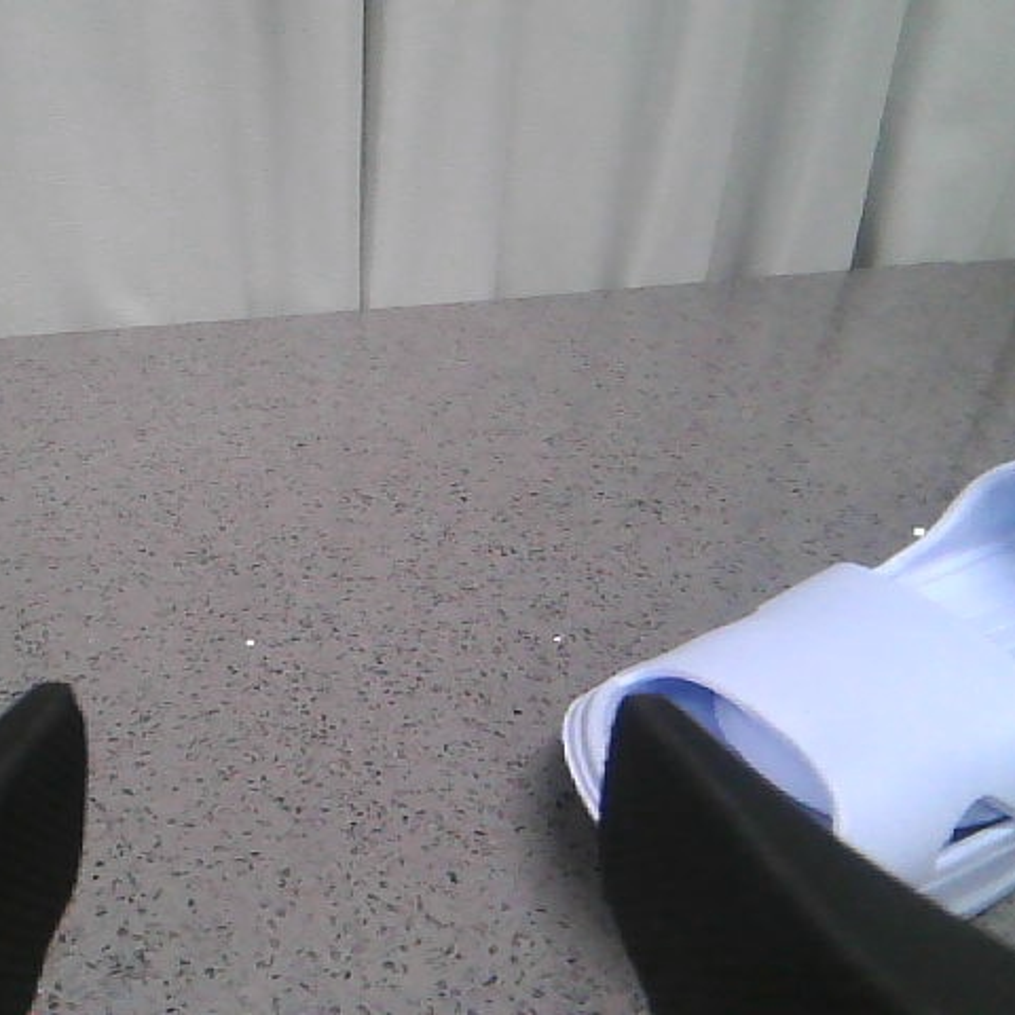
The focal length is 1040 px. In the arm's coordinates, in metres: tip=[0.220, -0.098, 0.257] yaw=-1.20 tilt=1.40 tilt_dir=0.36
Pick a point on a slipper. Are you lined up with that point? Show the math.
Slipper: at (872, 688)
Spot straight below the gripper: below the image
Error right in the image ≈ 0.141 m
Error up in the image ≈ 0.121 m
Image right, in the arm's axes = (cos(yaw), sin(yaw)) = (cos(-1.20), sin(-1.20)) = (0.362, -0.932)
Image up, in the arm's axes = (-sin(yaw), cos(yaw)) = (0.932, 0.362)
Move = error right * image right + error up * image up = 0.141 * (0.362, -0.932) + 0.121 * (0.932, 0.362) = (0.164, -0.088) m
Target = tip + move = (0.220, -0.098) + (0.164, -0.088) = (0.384, -0.186) m
Distance to move = sqrt(0.164^2 + (-0.088)^2) = 0.186 m
Lined up (within 0.02 m)? 0.186 >= 0.02, so no
